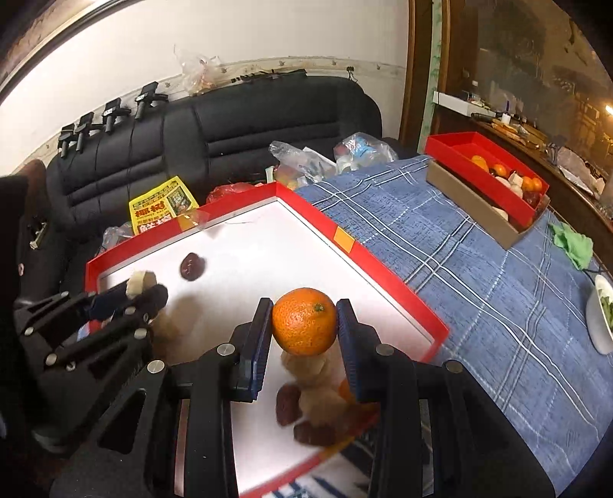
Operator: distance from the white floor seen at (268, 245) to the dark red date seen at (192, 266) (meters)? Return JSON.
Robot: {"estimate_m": 0.084}
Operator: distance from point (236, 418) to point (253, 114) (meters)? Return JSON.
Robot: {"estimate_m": 1.049}
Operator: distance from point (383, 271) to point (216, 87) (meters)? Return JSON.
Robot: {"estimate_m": 1.144}
